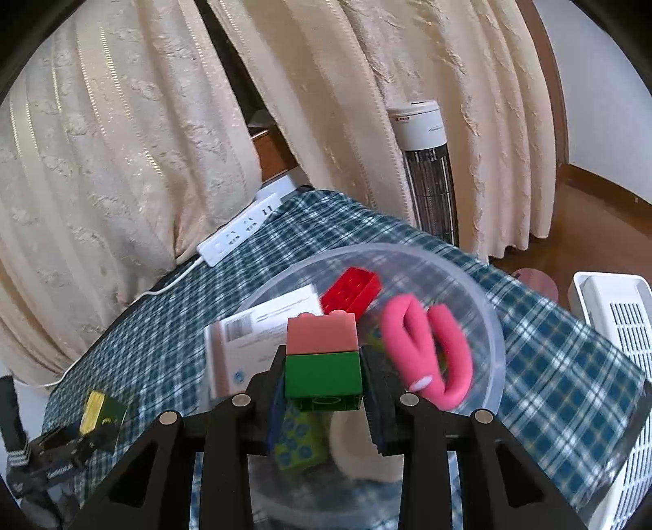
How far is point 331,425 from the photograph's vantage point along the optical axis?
12.8cm

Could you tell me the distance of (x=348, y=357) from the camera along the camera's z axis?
0.327 feet

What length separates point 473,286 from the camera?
153 millimetres

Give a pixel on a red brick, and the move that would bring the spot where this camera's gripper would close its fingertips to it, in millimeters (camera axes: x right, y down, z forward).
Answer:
(352, 287), offset (20, -36, 85)

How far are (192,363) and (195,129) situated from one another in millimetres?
340

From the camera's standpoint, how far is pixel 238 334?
18.4cm

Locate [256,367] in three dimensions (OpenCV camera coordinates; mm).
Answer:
(-50, 57, 167)

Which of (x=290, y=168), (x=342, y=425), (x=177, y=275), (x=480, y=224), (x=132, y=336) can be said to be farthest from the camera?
(x=480, y=224)

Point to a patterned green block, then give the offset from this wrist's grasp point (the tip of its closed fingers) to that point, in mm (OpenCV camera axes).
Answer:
(299, 444), offset (-19, 63, 6)

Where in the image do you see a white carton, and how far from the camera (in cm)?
[261, 326], 18.2 cm

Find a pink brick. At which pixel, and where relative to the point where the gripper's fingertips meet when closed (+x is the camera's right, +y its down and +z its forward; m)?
(321,336), offset (-0.004, -0.015, -0.021)

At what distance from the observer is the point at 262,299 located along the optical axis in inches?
9.55

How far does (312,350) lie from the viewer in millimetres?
104

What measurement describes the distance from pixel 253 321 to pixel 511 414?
7.60 inches

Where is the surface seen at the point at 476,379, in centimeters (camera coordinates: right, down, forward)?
(9.8, 6.1, 13.6)

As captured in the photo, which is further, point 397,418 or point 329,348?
point 329,348

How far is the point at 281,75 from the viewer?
379mm

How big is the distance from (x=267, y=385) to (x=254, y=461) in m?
0.119

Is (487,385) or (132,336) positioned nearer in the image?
(487,385)

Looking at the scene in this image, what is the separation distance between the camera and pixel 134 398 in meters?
0.247

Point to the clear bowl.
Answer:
(494, 326)

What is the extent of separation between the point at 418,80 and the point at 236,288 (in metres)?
0.720
